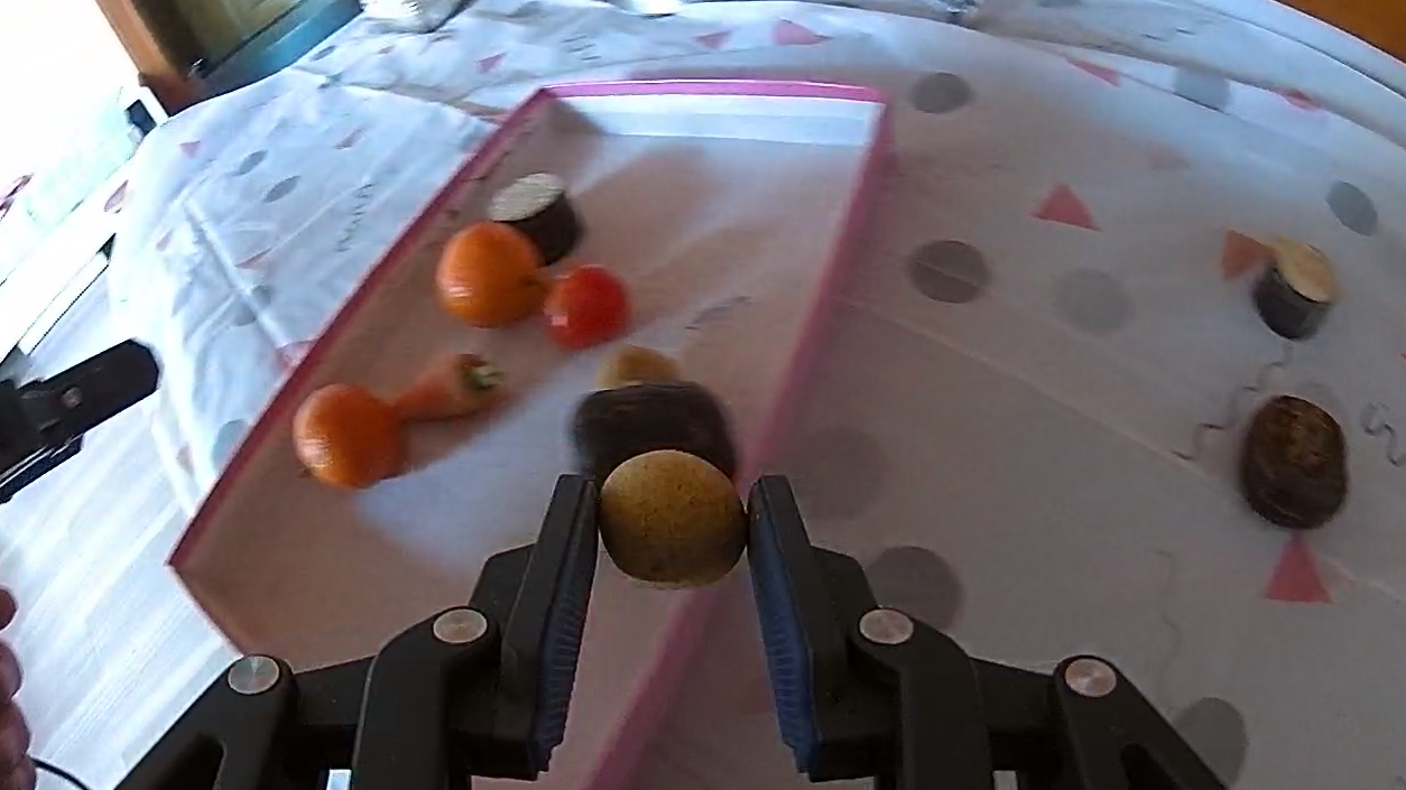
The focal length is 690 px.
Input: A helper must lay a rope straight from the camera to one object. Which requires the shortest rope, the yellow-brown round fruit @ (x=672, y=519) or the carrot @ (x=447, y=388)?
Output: the yellow-brown round fruit
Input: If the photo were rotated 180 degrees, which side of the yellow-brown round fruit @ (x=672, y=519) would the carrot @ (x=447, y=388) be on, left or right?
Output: right
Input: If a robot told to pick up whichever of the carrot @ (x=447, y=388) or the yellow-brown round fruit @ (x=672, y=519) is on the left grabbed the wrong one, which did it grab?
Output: the yellow-brown round fruit
